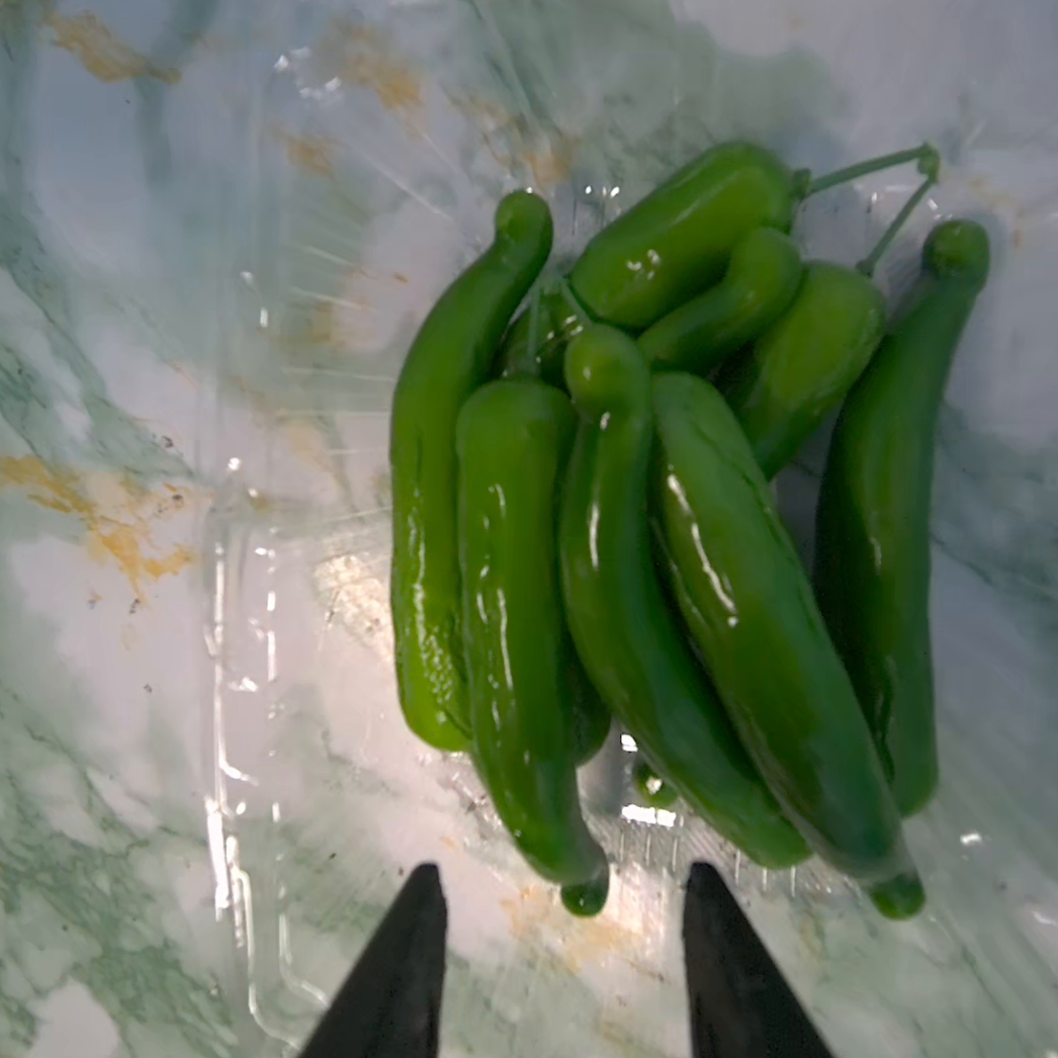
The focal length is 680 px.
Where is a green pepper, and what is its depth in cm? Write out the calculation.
Position in the image: (631, 644)
Opposite edges: (566, 372), (719, 831)
Span in the image = √((719 − 566)² + (831 − 372)²) = 484 px
Actual span ≈ 7.7 cm
Depth = focal length × actual span / span in the image = 680 × 7.7 / 484 = 10.8 cm
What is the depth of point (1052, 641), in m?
0.134
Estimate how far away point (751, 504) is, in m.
0.098
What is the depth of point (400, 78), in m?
0.144
